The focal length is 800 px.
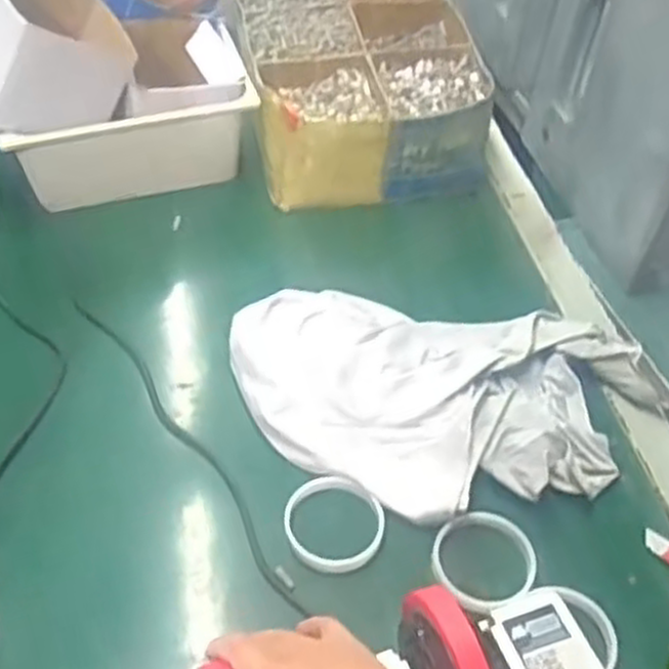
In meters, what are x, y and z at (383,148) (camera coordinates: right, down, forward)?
(0.055, -0.209, 0.922)

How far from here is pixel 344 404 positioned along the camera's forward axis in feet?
2.342

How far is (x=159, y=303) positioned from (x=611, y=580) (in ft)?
1.719

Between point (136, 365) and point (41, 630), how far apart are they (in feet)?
0.898

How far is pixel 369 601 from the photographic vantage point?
2.078 feet

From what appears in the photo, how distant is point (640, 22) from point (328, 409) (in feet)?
1.645

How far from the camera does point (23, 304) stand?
2.745 feet

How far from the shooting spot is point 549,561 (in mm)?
666

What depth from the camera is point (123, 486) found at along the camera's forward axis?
69.9 centimetres

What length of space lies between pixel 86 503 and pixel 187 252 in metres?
0.344

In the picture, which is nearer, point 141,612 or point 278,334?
point 141,612

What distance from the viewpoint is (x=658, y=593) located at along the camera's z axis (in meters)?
0.652

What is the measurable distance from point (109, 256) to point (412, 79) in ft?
1.360

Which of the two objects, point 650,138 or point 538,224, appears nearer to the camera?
point 650,138

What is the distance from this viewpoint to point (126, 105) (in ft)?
2.979

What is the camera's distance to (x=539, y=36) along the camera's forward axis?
106.4 cm

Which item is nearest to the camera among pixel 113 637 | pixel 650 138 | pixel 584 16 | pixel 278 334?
pixel 113 637

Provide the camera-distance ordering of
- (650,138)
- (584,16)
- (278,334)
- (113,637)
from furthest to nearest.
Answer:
(584,16) → (650,138) → (278,334) → (113,637)

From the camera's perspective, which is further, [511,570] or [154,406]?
[154,406]

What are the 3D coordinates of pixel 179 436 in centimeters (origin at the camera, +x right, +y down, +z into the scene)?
(-14.2, 9.4, 73.1)

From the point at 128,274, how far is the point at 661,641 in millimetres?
639

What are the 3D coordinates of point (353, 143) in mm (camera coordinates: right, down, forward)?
(21, -212, 912)

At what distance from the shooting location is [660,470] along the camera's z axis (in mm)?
733
